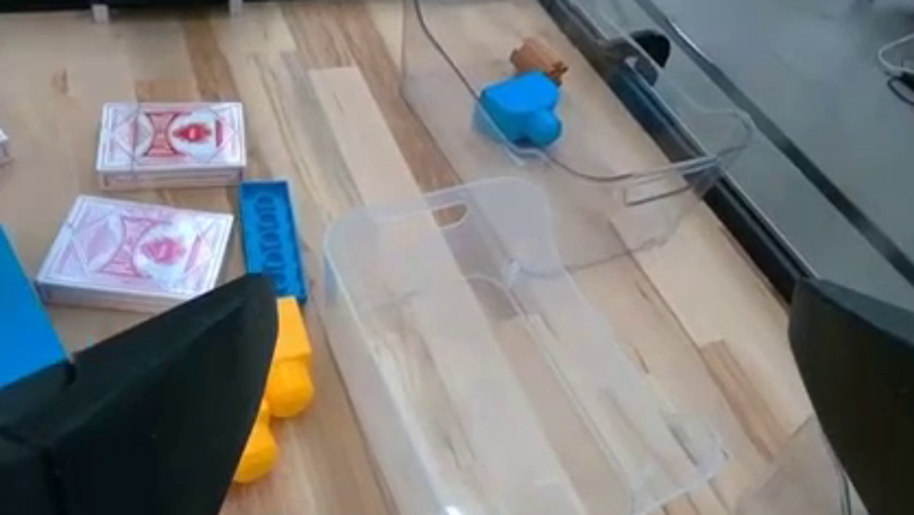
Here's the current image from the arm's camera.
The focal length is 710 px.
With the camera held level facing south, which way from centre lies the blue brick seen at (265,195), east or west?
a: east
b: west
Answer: a
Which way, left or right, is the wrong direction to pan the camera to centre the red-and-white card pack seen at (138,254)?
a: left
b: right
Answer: b
